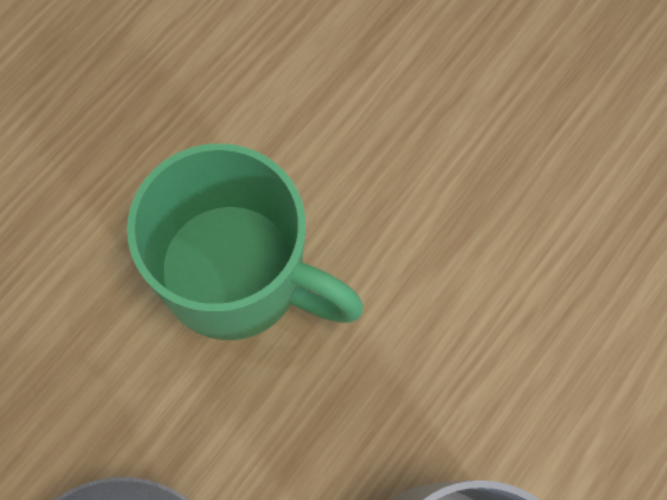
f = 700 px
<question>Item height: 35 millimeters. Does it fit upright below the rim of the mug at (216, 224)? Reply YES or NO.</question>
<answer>YES</answer>
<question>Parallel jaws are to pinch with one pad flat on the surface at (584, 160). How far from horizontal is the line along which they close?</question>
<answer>90 deg</answer>
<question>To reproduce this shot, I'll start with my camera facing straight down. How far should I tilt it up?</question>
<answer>19 deg</answer>
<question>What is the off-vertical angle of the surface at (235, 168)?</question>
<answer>1 deg</answer>
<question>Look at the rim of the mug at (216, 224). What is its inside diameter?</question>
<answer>69 millimeters</answer>
